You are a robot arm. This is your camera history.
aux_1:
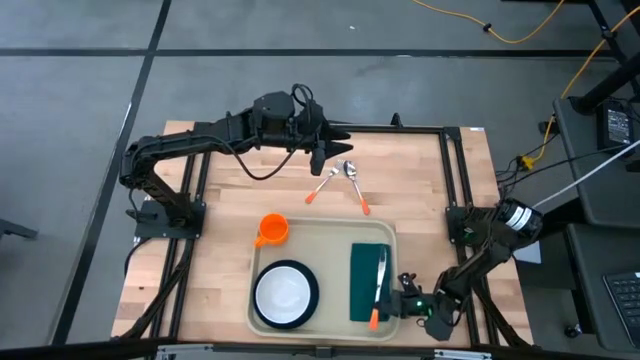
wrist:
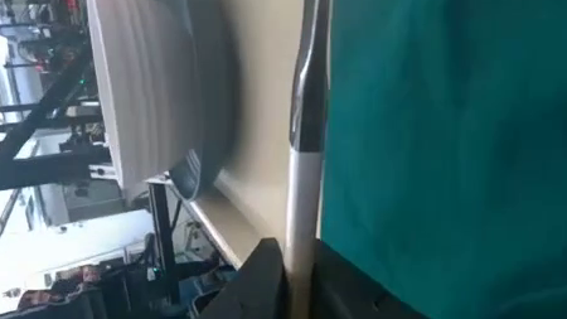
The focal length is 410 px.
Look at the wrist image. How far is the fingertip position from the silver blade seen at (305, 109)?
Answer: 48 mm.
